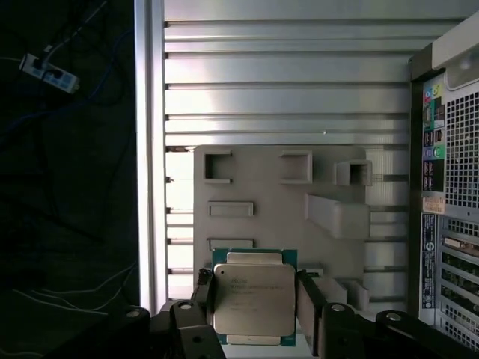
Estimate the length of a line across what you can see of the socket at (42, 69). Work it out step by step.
True span ~ 25.8 cm
Opposite edges: (22, 60), (78, 87)
Apparent span = sqrt((78 - 22)**2 + (87 - 60)**2) = 62 px
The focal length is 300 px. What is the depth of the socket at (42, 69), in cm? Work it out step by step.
Distance from the camera = focal length * true span / apparent span = 300 * 25.8 / 62 = 124.8 cm
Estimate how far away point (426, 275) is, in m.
0.364
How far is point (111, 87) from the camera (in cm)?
120.4
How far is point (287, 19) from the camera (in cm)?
37.3
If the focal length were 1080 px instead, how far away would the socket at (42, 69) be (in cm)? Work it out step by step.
Distance from the camera = focal length * true span / apparent span = 1080 * 25.8 / 62 = 449.4 cm
